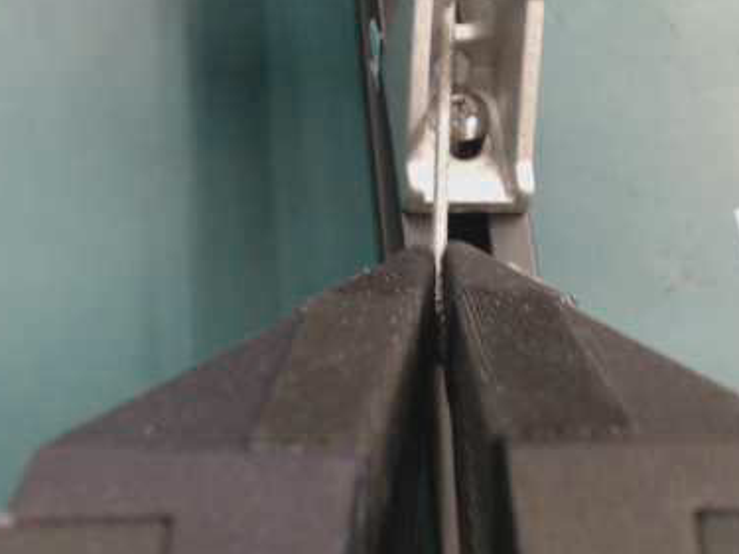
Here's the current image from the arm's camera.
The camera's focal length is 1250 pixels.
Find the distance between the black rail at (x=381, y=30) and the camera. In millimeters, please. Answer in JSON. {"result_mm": 192}
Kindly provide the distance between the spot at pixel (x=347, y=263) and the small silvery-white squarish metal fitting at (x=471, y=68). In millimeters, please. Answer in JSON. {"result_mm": 44}
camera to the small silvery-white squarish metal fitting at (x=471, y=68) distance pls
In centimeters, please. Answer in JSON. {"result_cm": 18.5}
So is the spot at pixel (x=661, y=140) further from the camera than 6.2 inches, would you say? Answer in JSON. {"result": true}
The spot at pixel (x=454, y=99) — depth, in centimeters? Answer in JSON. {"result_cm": 18.1}
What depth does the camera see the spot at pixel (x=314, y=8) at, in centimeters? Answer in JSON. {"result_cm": 23.7}
